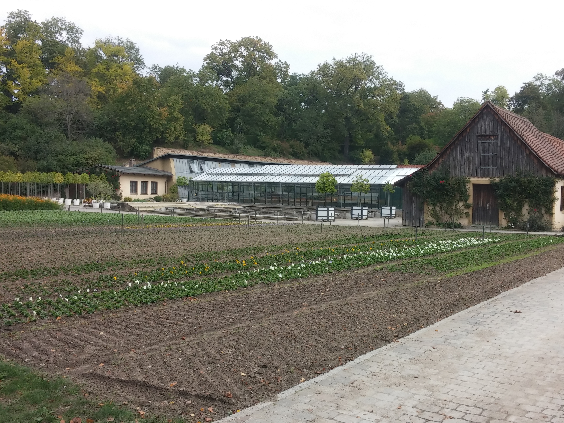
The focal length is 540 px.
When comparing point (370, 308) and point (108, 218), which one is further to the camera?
point (108, 218)

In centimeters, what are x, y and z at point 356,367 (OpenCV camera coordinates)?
(87, 183, 634)

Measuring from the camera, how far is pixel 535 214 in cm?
2830

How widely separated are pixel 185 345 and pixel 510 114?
96.8 ft

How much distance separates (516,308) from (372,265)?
5.25 meters

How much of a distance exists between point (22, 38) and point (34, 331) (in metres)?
70.0

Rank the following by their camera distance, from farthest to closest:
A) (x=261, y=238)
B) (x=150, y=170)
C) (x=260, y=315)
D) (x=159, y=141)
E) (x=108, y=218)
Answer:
(x=159, y=141), (x=150, y=170), (x=108, y=218), (x=261, y=238), (x=260, y=315)

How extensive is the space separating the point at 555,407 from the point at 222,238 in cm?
1672

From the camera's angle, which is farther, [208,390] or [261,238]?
[261,238]

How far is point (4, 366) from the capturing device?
598 cm

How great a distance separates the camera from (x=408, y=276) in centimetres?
1264

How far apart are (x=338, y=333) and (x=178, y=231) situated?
17.6 m

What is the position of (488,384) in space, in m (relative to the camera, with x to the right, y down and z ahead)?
(2.25, 1.88, 5.83)

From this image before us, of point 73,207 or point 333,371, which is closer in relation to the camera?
point 333,371

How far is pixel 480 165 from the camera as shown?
30.6m

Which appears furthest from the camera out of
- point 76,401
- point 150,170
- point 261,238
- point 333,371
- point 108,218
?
point 150,170

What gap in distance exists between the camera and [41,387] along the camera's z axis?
5461 mm

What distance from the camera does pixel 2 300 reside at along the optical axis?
31.2 ft

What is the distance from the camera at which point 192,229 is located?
85.7 ft

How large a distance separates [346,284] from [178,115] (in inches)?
2421

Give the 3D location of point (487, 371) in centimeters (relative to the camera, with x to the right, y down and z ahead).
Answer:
(239, 187, 624)

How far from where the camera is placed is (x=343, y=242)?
20180 mm

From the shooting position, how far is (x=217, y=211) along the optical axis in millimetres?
42052
